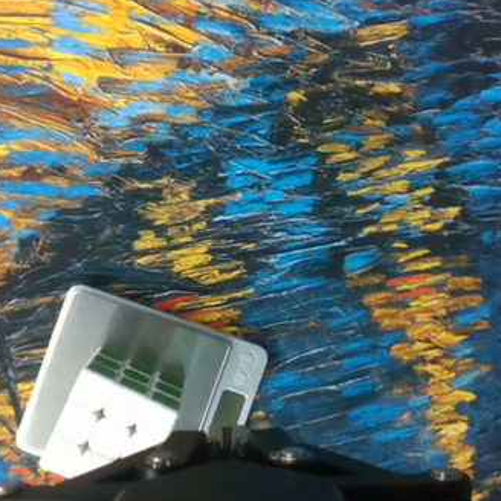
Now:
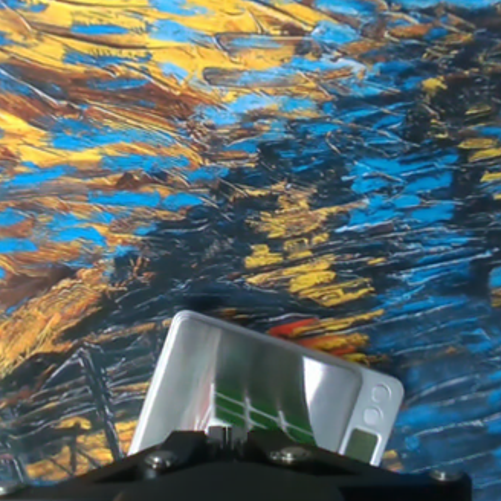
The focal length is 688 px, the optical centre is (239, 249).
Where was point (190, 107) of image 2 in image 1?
[86, 111]
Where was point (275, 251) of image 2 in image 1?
[160, 236]
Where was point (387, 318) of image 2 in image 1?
[257, 296]
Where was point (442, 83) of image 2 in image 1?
[302, 96]
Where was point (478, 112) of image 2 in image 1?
[334, 121]
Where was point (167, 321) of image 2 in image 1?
[64, 295]
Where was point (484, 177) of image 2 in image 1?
[339, 177]
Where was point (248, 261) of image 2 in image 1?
[136, 245]
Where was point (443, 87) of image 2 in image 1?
[304, 99]
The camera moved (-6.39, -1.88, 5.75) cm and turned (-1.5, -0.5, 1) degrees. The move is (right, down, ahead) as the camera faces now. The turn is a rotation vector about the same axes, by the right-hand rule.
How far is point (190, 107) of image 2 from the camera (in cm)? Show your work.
Same point in image 1: (86, 111)
Lens distortion: small
Corrected for the turn = (86, 111) rotated by (1.5, 0.5, -1) degrees = (89, 95)
Shift in x = 89 - 190 = -101 px
Pixels from centre = 89 - 239 = -150 px
Depth = (focal length × move right - pixels from centre × move ahead) / shift = (688 × (-6.39) - (-150) × 5.75) / (-101) = (-4396.32 - (-862.5)) / (-101) = -3533.82 / (-101) = 35.0 cm
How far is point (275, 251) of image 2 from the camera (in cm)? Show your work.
Same point in image 1: (160, 236)
Lens distortion: small
Corrected for the turn = (160, 236) rotated by (1.5, 0.5, -1) degrees = (166, 219)
Shift in x = 166 - 275 = -109 px
Pixels from centre = 166 - 239 = -73 px
Depth = (focal length × move right - pixels from centre × move ahead) / shift = (688 × (-6.39) - (-73) × 5.75) / (-109) = (-4396.32 - (-419.75)) / (-109) = -3976.57 / (-109) = 36.5 cm
